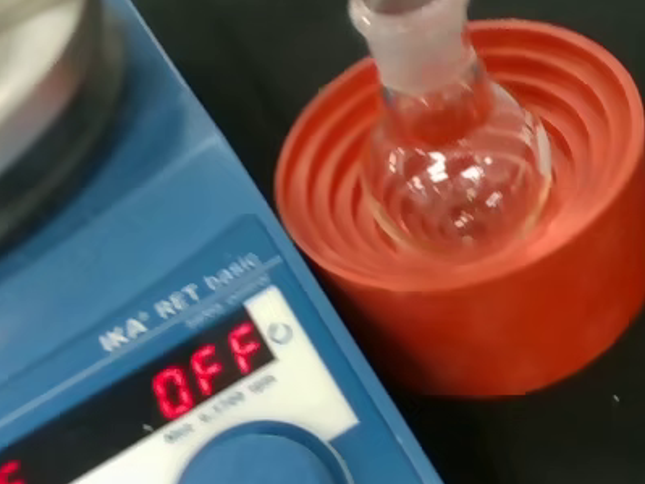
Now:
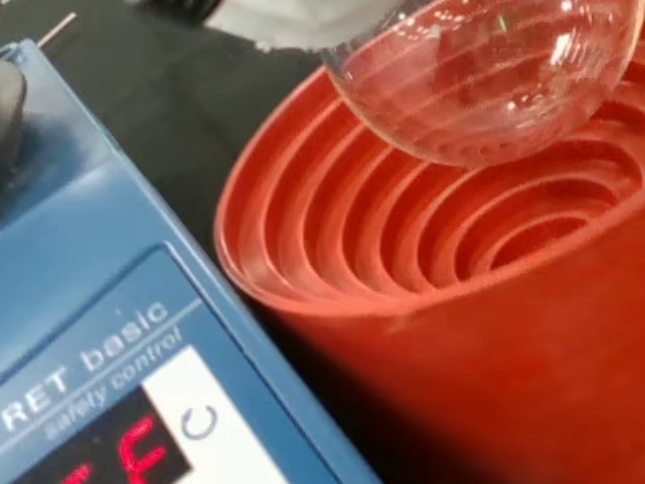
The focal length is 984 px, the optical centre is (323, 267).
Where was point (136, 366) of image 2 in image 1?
[242, 293]
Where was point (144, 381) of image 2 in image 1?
[246, 302]
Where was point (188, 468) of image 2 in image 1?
[274, 358]
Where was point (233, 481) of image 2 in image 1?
[299, 369]
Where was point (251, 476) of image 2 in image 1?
[309, 368]
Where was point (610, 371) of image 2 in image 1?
[501, 330]
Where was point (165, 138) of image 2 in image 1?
[175, 20]
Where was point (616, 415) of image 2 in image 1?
[500, 349]
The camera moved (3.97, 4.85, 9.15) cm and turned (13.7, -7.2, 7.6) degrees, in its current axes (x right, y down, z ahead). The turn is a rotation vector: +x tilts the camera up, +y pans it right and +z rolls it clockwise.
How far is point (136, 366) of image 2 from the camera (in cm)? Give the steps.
In image 1: (242, 293)
Lens distortion: small
Corrected for the turn = (242, 293) rotated by (-13.7, 7.2, -7.6) degrees = (386, 537)
Disparity in x = 386 - 136 = 250 px
Pixels from centre = 386 - 323 = 63 px
Depth = (focal length * move right - pixels from centre * move ahead) / disparity = (984 * 3.97 - 63 * 9.15) / 250 = (3906.48 - 576.45) / 250 = 3330.03 / 250 = 13.3 cm
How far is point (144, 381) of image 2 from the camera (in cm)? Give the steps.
In image 1: (246, 302)
Lens distortion: small
Corrected for the turn = (246, 302) rotated by (-13.7, 7.2, -7.6) degrees = (391, 546)
Disparity in x = 391 - 144 = 247 px
Pixels from centre = 391 - 323 = 68 px
Depth = (focal length * move right - pixels from centre * move ahead) / disparity = (984 * 3.97 - 68 * 9.15) / 247 = (3906.48 - 622.2) / 247 = 3284.28 / 247 = 13.3 cm
